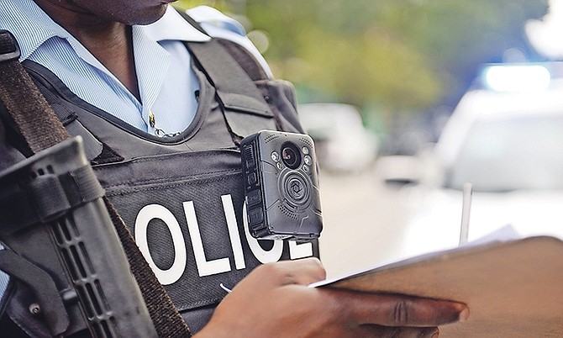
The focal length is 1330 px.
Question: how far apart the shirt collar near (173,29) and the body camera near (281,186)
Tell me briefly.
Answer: Around 18.6 centimetres, point to point.

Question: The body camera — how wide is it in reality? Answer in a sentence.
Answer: My estimate is 5.9 centimetres.

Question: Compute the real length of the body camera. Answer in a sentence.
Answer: It's 8.9 centimetres long.

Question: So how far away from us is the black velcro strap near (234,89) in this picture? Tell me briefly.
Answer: Approximately 112.9 centimetres.

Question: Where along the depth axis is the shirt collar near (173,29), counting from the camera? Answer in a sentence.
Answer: It's about 115.6 centimetres away.

